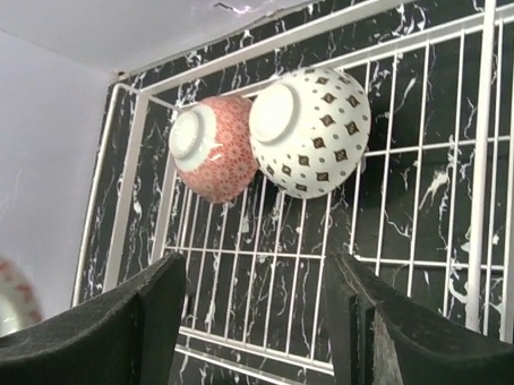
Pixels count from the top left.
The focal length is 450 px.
Prompt: Find the left/right offset of the dish rack seen at 245,331 relative to the tips of the gripper. Tell me briefly.
Response: Just about 26 mm left.

Prompt: Checking: how far is the white bowl seen at 309,120 from my camera right now? Answer in a sentence.
Response: It's 341 mm away.

Prompt: Does reaching the white bowl seen at 309,120 mean moving the hand left or right? Answer in a sentence.
Response: The answer is right.

Prompt: Quick check: fingertips to the dish rack seen at 245,331, along the approach axis, how far? Tell me briefly.
Response: Around 121 mm to go.

